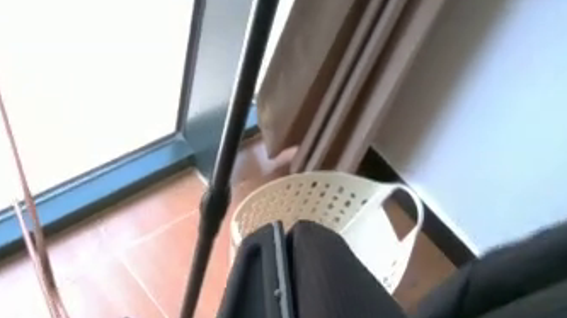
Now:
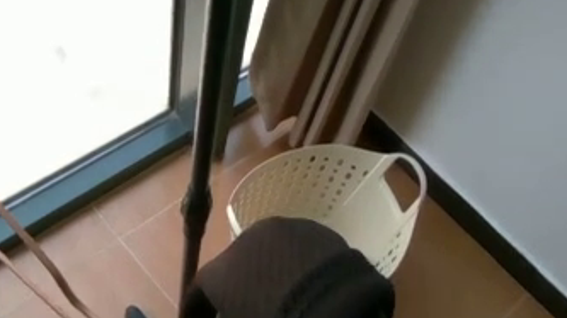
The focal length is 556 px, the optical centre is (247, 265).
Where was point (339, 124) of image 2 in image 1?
[339, 157]
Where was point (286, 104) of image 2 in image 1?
[289, 134]
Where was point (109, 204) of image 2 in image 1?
[111, 219]
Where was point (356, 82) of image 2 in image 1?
[358, 116]
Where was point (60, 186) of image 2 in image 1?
[64, 197]
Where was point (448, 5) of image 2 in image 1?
[449, 49]
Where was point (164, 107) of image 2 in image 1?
[170, 130]
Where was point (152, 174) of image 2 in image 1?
[154, 192]
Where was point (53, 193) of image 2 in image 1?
[57, 203]
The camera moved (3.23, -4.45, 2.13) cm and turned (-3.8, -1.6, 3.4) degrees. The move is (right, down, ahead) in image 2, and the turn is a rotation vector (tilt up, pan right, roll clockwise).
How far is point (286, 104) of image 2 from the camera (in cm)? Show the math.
In image 1: (289, 134)
Lens distortion: small
With the camera's turn undone = (289, 134) rotated by (3.8, 1.6, -3.4) degrees = (296, 91)
Disparity in y = 91 − 104 = -13 px
Pixels from centre = 91 − 265 = -174 px
Depth = (focal length × move down − pixels from centre × move ahead) ÷ disparity = (556 × (-4.45) − (-174) × 2.13) ÷ (-13) = (-2474.2 − (-370.62)) ÷ (-13) = -2103.58 ÷ (-13) = 161.8 cm
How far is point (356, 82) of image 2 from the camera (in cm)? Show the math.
In image 1: (358, 116)
Lens distortion: small
With the camera's turn undone = (358, 116) rotated by (3.8, 1.6, -3.4) degrees = (366, 68)
Disparity in y = 68 − 82 = -14 px
Pixels from centre = 68 − 265 = -197 px
Depth = (focal length × move down − pixels from centre × move ahead) ÷ disparity = (556 × (-4.45) − (-197) × 2.13) ÷ (-14) = (-2474.2 − (-419.61)) ÷ (-14) = -2054.59 ÷ (-14) = 146.8 cm
